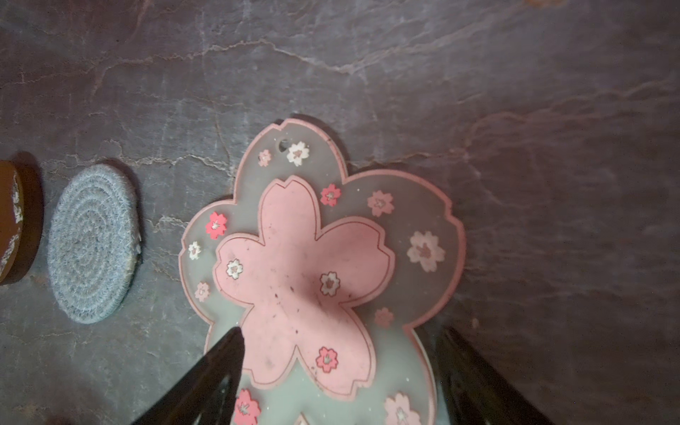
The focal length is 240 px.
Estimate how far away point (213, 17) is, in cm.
15.5
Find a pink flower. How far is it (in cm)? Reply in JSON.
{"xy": [216, 227], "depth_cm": 14.1}
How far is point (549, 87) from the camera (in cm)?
9.0
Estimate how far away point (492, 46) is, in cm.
9.7
